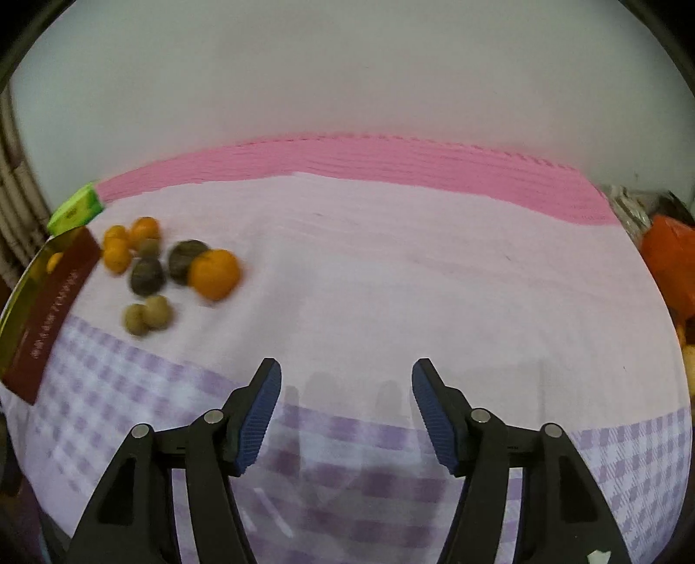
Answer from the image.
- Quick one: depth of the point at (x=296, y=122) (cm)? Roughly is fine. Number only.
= 42
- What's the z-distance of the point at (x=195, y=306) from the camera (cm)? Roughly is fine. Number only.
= 19
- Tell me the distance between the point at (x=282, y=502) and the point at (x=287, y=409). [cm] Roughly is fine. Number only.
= 6
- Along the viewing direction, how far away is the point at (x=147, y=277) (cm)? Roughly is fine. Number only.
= 19
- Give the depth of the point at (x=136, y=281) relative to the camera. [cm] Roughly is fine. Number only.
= 19
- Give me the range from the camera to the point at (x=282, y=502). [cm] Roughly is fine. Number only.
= 11
